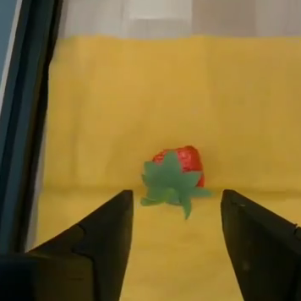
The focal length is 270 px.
By my estimate, pixel [157, 203] is 17 centimeters from the camera.
Between the dark frame rail at [20, 126] and the red strawberry at [178, 175], the distance is 11 centimeters.
The distance from the camera to pixel [188, 287] comes out to 16 centimeters.
The distance from the camera to pixel [133, 181] is 18 centimeters.
The image puts the red strawberry at [178, 175] at a depth of 15 centimeters.
